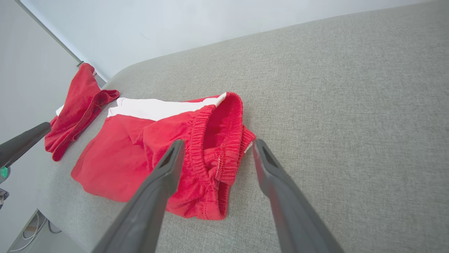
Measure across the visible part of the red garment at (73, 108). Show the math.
True size ≈ 18.6 cm
Endpoints: (44, 140), (97, 83)
Size in the image = sqrt((97 - 44)^2 + (140 - 83)^2) = 78 px
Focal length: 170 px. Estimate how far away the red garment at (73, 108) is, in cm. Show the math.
Distance from the camera = focal length * true size / size in the image = 170 * 18.6 / 78 = 40.5 cm
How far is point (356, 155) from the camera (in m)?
0.15
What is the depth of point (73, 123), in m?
0.39
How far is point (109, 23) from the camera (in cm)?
66.4
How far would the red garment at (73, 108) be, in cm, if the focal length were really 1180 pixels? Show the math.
Distance from the camera = focal length * true size / size in the image = 1180 * 18.6 / 78 = 281.4 cm
